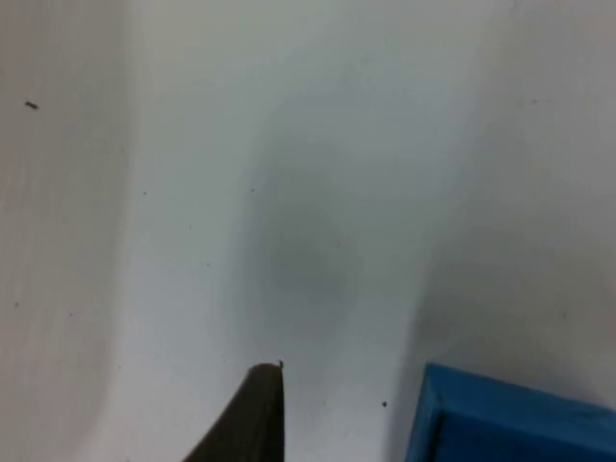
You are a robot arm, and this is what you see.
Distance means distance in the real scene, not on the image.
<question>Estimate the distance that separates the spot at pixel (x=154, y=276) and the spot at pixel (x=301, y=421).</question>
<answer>About 6.0 cm.</answer>
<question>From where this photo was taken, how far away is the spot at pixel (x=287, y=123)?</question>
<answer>About 16.9 cm.</answer>
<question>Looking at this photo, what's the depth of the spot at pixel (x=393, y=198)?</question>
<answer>About 16.3 cm.</answer>
